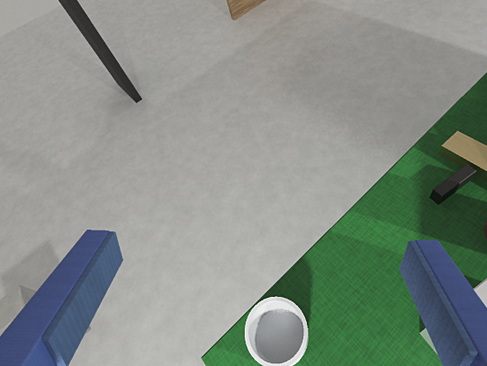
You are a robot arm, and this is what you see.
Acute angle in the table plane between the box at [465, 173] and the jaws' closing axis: 34 degrees
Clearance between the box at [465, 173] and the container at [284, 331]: 18.5 cm
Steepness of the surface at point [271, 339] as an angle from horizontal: 0 degrees
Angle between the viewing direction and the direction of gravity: 36 degrees
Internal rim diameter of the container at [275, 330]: 4.9 cm
